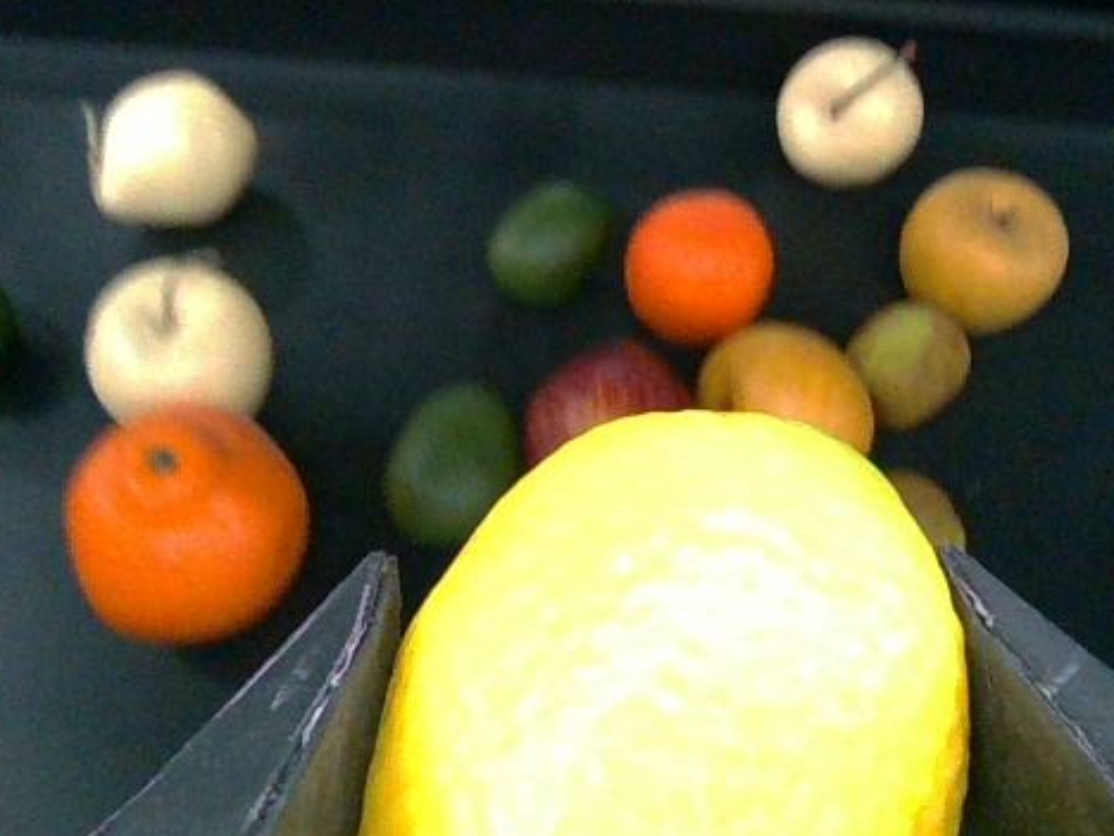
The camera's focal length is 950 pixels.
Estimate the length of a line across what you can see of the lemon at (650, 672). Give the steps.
Physical size ≈ 5.4 cm
Edge pixels: (393, 672), (967, 672)
Apparent size = 967 - 393 = 574 px
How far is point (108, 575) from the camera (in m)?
0.372
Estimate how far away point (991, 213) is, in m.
0.542
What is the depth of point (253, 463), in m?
0.393
